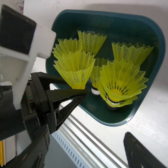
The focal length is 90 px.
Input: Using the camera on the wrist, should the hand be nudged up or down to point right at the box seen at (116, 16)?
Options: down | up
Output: up
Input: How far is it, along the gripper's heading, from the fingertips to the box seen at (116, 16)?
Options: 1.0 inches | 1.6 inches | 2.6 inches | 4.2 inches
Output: 4.2 inches
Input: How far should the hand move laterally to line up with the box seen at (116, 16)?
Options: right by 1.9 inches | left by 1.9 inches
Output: right by 1.9 inches
